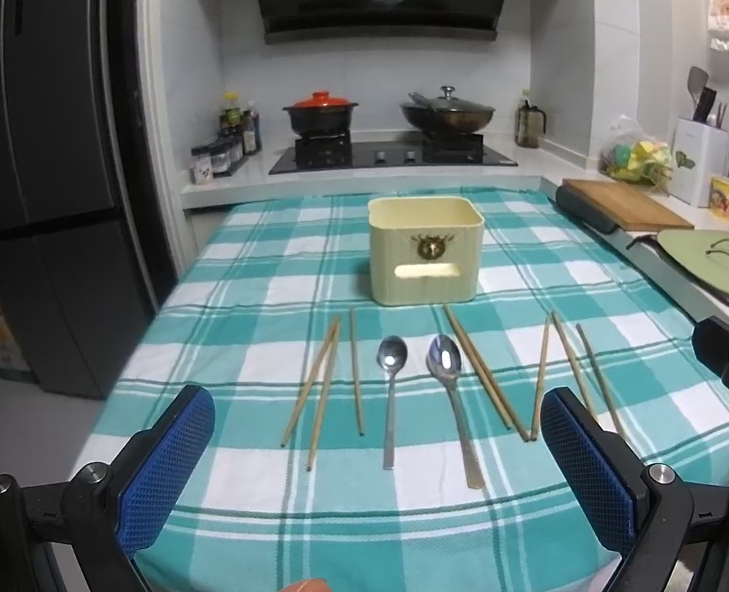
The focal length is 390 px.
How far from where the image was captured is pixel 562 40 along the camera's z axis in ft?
3.381

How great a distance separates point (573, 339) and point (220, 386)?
464 millimetres

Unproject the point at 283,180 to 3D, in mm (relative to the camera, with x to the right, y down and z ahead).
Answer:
(-222, -311, 1007)

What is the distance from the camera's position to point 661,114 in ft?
2.768

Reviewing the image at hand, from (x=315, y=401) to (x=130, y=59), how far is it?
3.065 feet

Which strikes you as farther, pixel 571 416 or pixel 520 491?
pixel 520 491

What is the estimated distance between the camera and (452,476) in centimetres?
32.4

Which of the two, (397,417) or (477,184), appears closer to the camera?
(397,417)

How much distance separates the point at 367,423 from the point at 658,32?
1.345m

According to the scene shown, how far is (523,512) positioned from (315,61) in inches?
60.59

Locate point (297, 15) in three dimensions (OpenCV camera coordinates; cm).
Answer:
(-24.4, -98.1, 109.5)

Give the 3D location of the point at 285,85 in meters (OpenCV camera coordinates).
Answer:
(-0.316, -0.823, 1.352)

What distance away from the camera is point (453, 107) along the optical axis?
1.093 meters

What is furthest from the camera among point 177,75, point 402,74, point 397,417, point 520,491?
point 402,74

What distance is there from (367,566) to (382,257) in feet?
1.273

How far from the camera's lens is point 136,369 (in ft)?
1.501

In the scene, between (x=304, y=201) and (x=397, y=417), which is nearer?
(x=397, y=417)

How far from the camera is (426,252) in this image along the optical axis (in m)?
0.524

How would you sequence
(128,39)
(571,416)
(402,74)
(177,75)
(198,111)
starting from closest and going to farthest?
(571,416) < (128,39) < (177,75) < (198,111) < (402,74)

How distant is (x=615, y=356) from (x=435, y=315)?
265 millimetres

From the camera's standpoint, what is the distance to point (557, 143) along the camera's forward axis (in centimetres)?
124.2

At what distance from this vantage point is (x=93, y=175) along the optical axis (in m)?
0.873

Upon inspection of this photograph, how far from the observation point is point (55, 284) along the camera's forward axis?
1.040 meters
